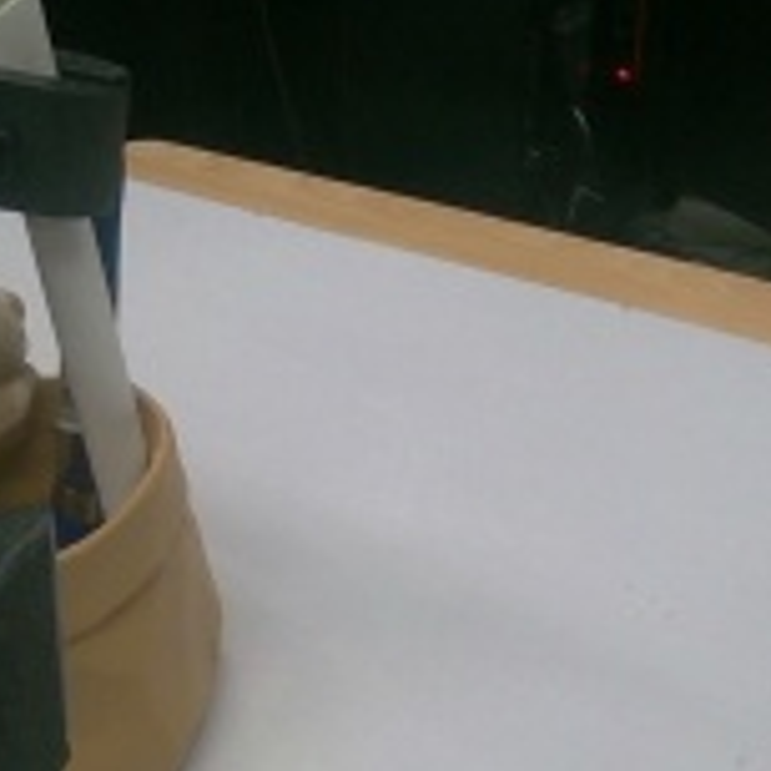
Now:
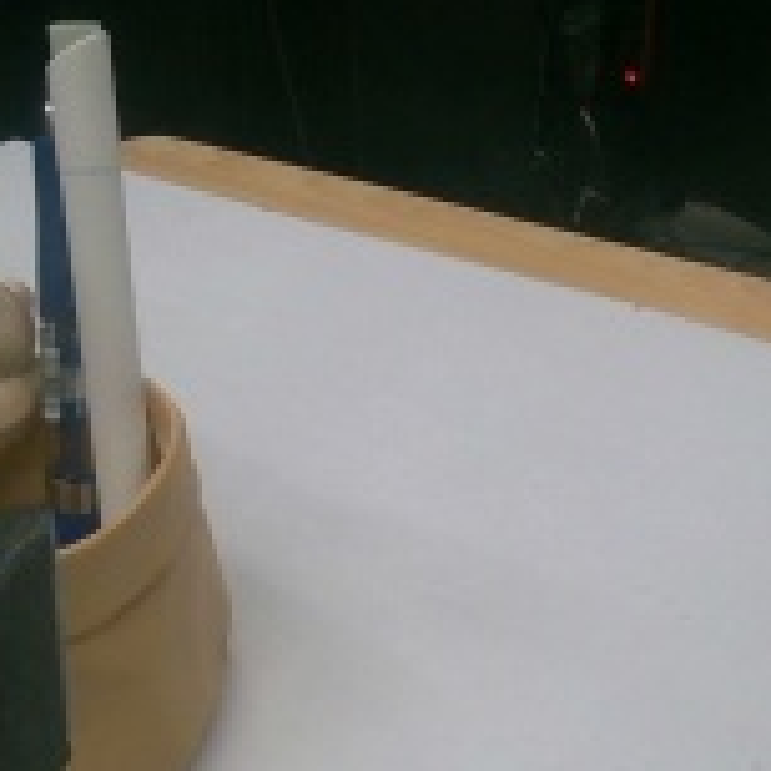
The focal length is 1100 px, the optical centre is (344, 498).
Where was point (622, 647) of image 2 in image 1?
[611, 645]
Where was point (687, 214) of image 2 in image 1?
[681, 211]
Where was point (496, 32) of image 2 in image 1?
[487, 33]
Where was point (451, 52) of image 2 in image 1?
[442, 53]
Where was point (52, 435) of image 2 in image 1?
[44, 442]
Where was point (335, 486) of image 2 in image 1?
[326, 488]
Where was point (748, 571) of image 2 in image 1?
[735, 569]
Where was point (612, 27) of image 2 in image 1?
[604, 26]
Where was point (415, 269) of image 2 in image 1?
[406, 271]
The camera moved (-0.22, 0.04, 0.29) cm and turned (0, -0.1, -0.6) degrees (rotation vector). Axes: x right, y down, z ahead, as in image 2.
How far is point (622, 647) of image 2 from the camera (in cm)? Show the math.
In image 1: (611, 645)
Lens distortion: small
With the camera's turn undone = (611, 645) rotated by (0, 0.1, 0.6) degrees = (611, 648)
Shift in x = 611 - 622 = -11 px
Pixels from centre = 611 - 344 = 267 px
Depth = (focal length × move right - pixels from centre × move ahead) / shift = (1100 × (-0.22) - 267 × 0.29) / (-11) = (-242 - 77.43) / (-11) = -319.43 / (-11) = 29.0 cm
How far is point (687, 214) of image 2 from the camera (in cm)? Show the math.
In image 1: (681, 211)
Lens distortion: small
With the camera's turn undone = (681, 211) rotated by (0, 0.1, 0.6) degrees = (686, 214)
Shift in x = 686 - 687 = -1 px, too small to triangulate
Estimated depth ≈ 206.1 cm
